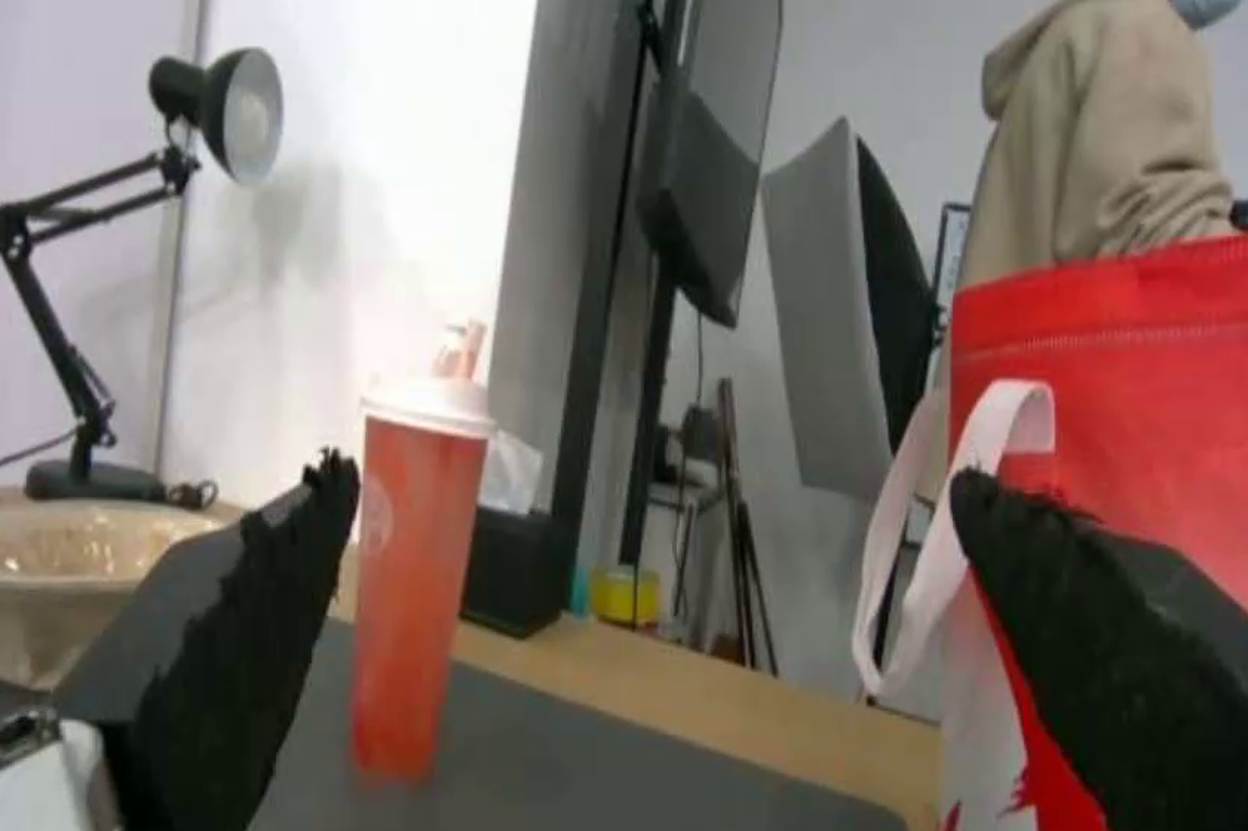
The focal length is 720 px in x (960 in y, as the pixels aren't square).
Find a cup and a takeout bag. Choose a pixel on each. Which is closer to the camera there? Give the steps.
Cup: pixel (431, 428), depth ≈ 42.5 cm
Takeout bag: pixel (1132, 391), depth ≈ 26.7 cm
Depths: 26.7 < 42.5
Answer: takeout bag
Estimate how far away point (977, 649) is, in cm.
33.8
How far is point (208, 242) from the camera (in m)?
1.07
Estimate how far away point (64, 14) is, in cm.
109.5
